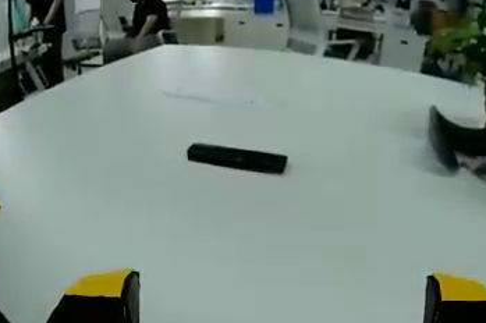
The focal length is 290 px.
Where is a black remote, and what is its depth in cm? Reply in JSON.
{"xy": [223, 156], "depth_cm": 42.2}
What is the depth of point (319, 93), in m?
0.724
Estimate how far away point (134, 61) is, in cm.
98.8
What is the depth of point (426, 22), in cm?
261.4
